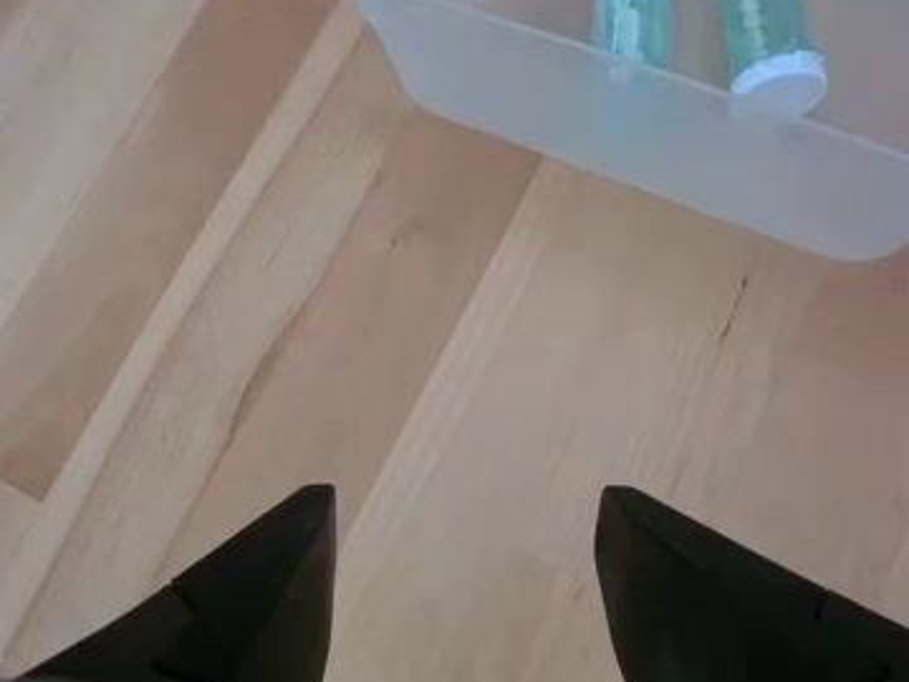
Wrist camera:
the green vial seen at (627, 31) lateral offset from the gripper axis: 63 mm to the right.
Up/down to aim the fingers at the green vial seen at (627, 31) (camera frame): Up.
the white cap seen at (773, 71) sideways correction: 100 mm to the right.
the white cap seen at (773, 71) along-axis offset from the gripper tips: 157 mm.
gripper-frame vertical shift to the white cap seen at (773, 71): 63 mm up.
